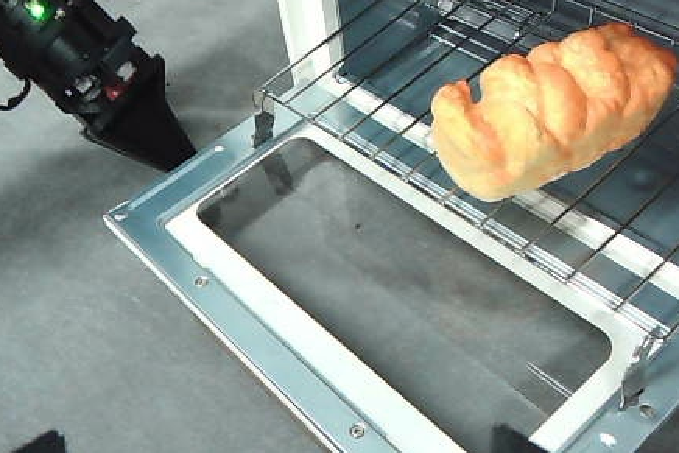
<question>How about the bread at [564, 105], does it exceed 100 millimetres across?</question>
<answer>Nope.</answer>
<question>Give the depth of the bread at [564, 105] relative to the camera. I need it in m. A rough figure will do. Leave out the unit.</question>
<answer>0.30</answer>
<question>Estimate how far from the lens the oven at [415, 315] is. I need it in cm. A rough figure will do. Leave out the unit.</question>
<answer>39</answer>
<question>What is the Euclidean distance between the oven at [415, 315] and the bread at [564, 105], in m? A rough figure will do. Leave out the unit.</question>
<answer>0.14</answer>
